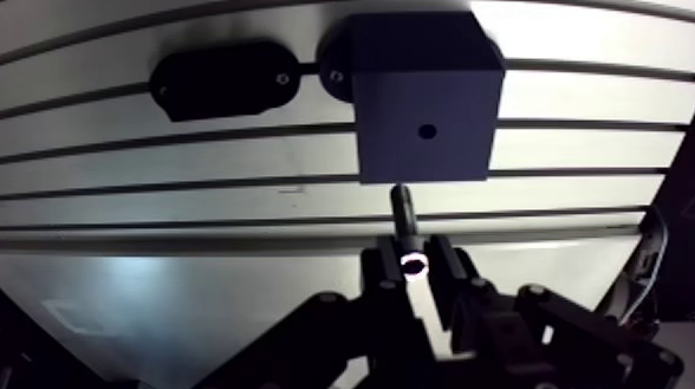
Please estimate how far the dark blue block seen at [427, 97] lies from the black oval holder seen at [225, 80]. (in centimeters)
about 13cm
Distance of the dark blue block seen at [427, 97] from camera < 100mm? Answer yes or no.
no
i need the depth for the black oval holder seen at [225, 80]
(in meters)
about 0.27m
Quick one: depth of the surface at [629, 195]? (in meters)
about 0.36m
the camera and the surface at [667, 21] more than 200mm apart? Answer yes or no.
yes
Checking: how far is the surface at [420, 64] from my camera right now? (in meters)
about 0.21m
